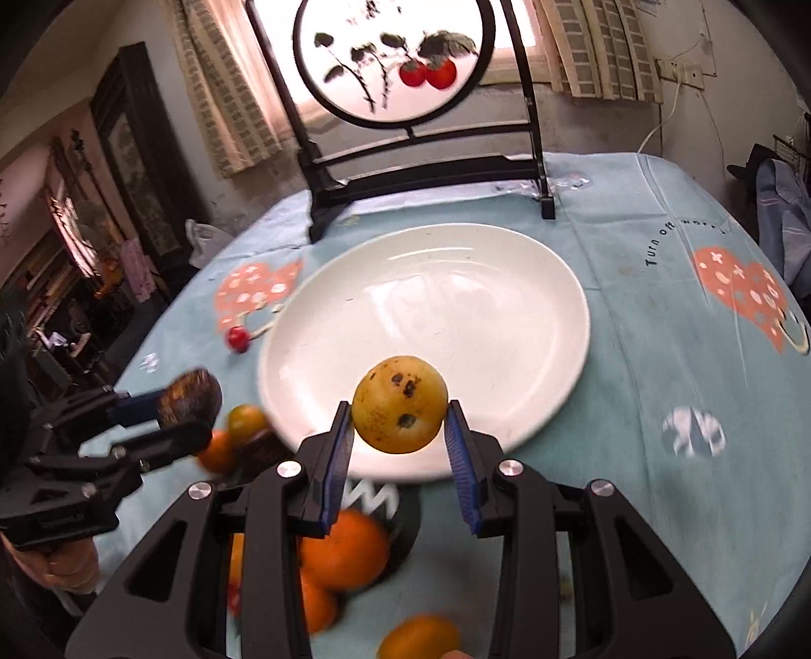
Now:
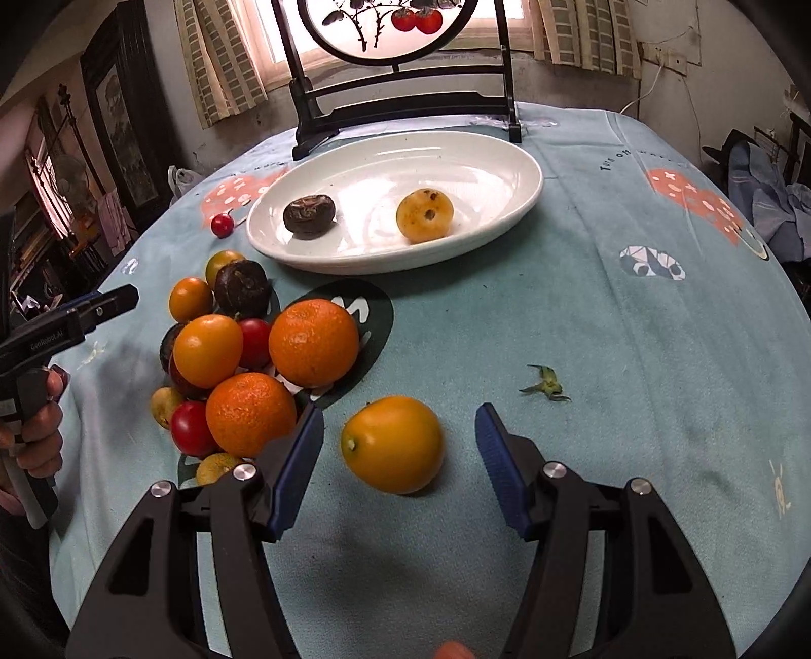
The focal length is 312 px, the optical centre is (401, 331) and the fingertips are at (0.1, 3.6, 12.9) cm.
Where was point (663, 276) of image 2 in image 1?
[702, 454]
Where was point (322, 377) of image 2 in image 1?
[357, 587]
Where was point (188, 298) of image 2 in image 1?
[214, 457]
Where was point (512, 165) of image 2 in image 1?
[551, 285]
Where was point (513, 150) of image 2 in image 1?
[550, 259]
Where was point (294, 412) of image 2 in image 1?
[335, 608]
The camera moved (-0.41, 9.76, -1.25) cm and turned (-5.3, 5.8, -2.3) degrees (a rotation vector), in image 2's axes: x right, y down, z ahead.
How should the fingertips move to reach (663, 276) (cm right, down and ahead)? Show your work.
In image 1: (702, 454)
Lens distortion: too large to triangulate
Depth by eye ≈ 14.3 cm
Right of the camera ≈ 16.6 cm
Down from the camera ≈ -3.5 cm
From the fingertips = (right, down, depth) − fingertips = (16.6, -3.5, 14.3) − (0.1, 3.6, 12.9) = (16.5, -7.1, 1.4) cm
Is that point where the fingertips would close? no
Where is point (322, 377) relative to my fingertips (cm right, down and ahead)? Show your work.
In image 1: (357, 587)
Lens distortion: too large to triangulate
Depth by eye ≈ 14.1 cm
Right of the camera ≈ -3.7 cm
Down from the camera ≈ 2.2 cm
From the fingertips = (right, down, depth) − fingertips = (-3.7, 2.2, 14.1) − (0.1, 3.6, 12.9) = (-3.8, -1.4, 1.2) cm
Is that point where the fingertips would close? no
